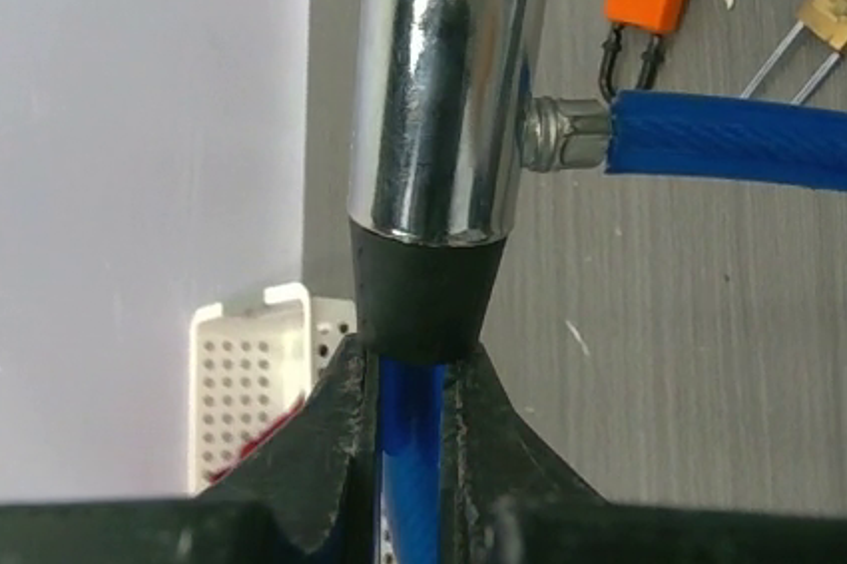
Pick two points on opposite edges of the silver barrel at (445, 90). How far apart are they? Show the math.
Actual size: about 2.3 cm
Edges: (356, 83), (529, 98)
Size in pixels = sqrt((529 - 356)^2 + (98 - 83)^2) = 174 px
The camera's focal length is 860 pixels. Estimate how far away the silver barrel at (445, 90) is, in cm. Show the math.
Distance = focal length * actual size / size in pixels = 860 * 2.3 / 174 = 11.4 cm
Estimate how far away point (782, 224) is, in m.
0.365
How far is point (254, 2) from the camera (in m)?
0.763
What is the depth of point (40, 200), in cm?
65.6
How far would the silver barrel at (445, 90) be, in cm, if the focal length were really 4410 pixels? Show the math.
Distance = focal length * actual size / size in pixels = 4410 * 2.3 / 174 = 58.3 cm
